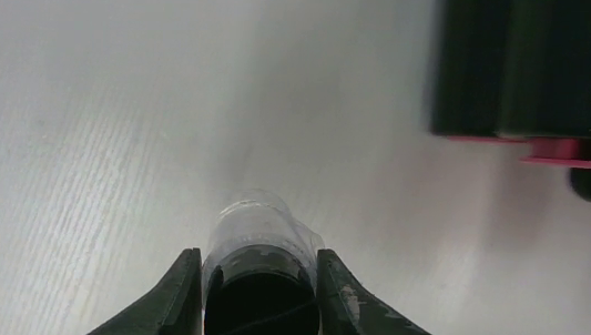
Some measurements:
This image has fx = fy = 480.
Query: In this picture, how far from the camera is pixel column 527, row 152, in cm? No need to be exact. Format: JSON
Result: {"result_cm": 29}
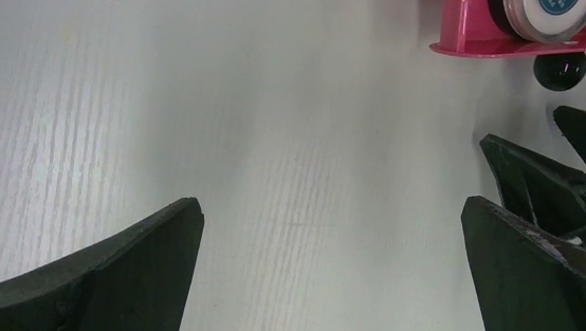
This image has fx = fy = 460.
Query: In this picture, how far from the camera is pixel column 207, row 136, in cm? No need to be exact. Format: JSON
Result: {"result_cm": 26}
